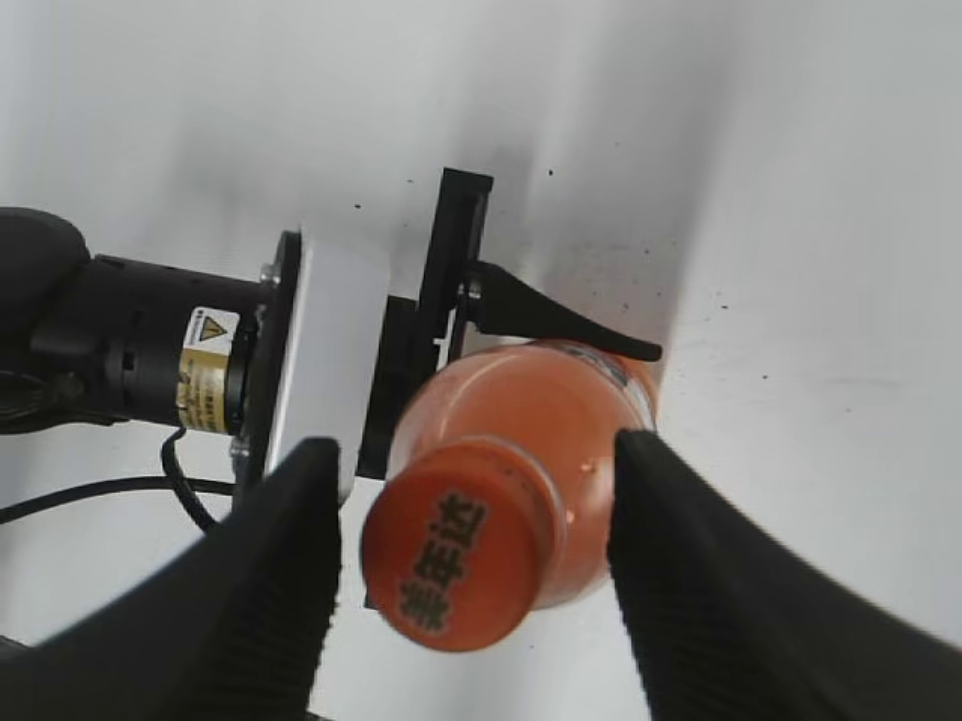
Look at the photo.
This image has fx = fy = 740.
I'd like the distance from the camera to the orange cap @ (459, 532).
10.9 centimeters.

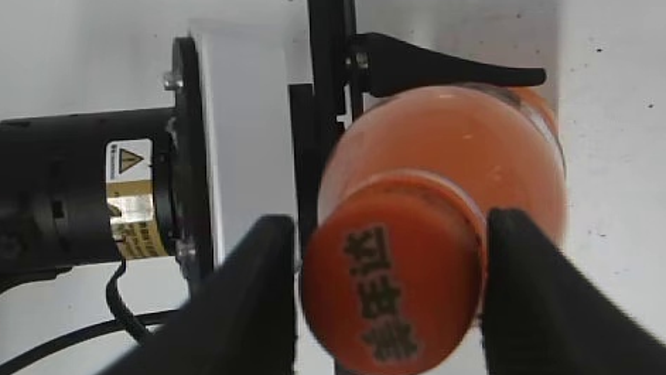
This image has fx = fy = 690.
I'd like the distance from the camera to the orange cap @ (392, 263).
10.5 centimeters.

